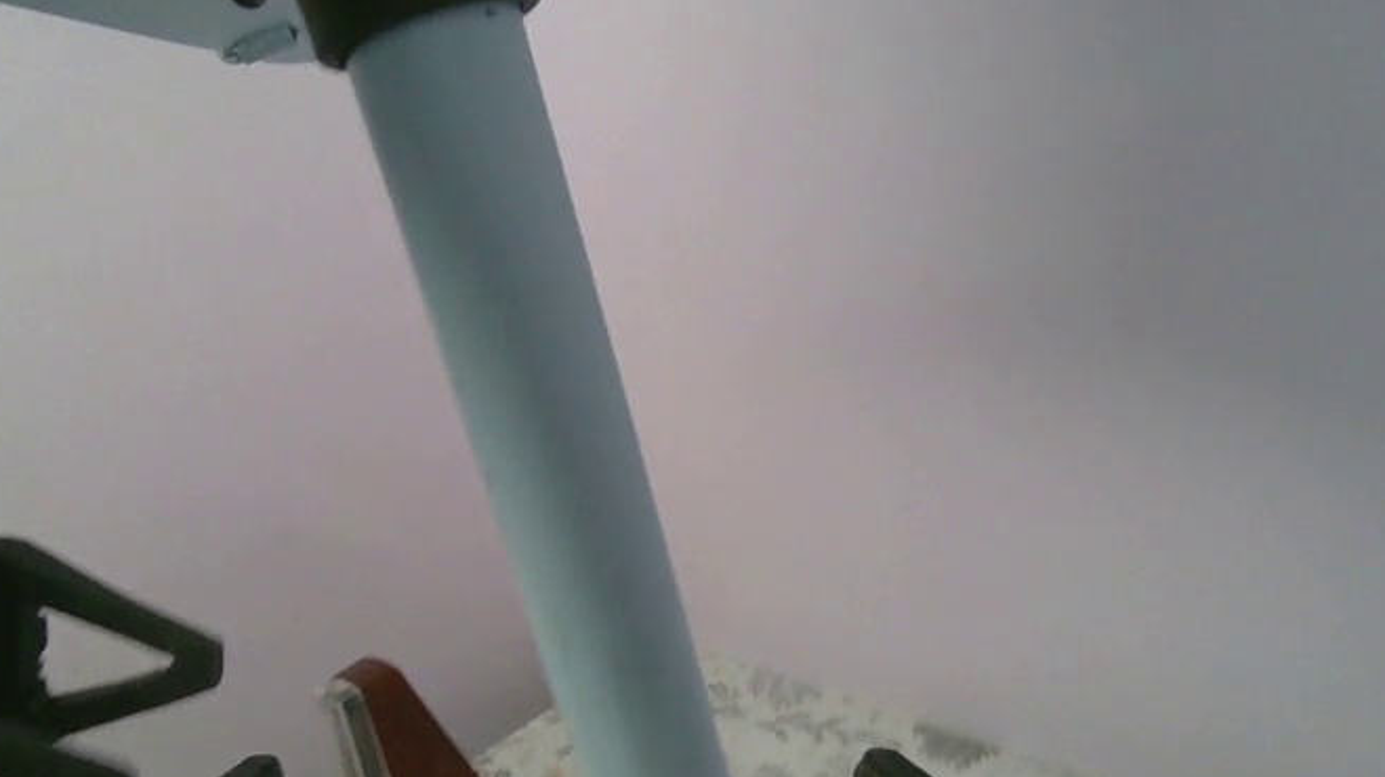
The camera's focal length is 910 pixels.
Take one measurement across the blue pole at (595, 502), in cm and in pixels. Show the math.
Real span ≈ 1.8 cm
Edge pixels: (501, 529), (649, 488)
Span in pixels = √((649 − 501)² + (529 − 488)²) = 154 px
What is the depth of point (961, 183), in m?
0.43
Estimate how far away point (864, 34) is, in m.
0.44
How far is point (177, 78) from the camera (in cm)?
60.1
